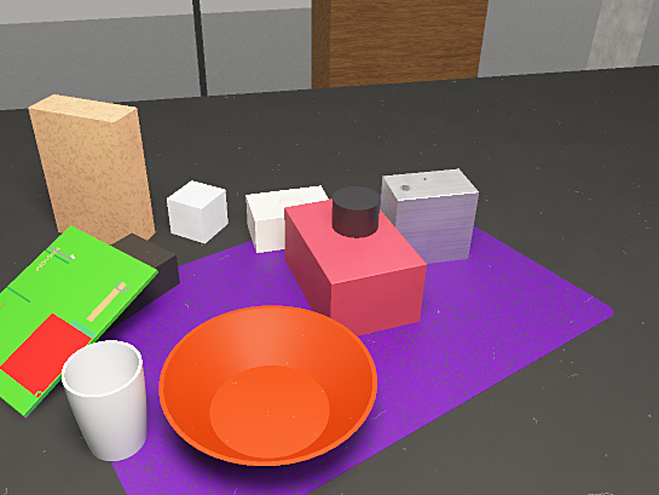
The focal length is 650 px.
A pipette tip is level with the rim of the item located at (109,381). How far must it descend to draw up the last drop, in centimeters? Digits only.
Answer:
5
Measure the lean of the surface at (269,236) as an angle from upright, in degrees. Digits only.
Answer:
0
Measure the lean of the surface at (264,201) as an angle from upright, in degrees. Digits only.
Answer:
90
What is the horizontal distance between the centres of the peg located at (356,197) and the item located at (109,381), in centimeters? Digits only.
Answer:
23
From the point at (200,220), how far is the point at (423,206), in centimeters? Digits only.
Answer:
20
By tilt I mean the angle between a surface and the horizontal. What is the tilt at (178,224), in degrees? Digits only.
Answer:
90
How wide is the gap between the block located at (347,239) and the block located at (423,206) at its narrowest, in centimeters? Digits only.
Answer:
1
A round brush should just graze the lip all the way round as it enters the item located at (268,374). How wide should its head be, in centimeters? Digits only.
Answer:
13
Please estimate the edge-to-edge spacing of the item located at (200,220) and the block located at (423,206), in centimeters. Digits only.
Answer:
14
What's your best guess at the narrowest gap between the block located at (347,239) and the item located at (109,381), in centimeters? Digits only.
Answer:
14
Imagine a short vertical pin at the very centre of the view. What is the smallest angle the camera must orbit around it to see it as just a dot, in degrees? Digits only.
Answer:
56
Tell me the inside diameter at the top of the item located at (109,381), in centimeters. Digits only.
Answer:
4
